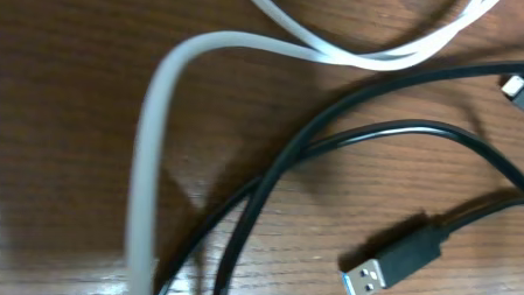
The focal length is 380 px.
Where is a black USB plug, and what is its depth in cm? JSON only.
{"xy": [407, 254], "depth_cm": 13.5}
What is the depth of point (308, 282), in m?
0.132
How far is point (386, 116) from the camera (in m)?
0.125
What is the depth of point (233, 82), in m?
0.102
